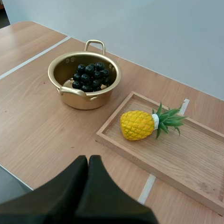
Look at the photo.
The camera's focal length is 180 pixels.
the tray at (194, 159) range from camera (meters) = 0.368
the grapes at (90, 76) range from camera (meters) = 0.419
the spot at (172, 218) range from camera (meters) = 0.299
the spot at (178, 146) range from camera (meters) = 0.385
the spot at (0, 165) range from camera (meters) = 0.329
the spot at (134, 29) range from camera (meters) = 0.521
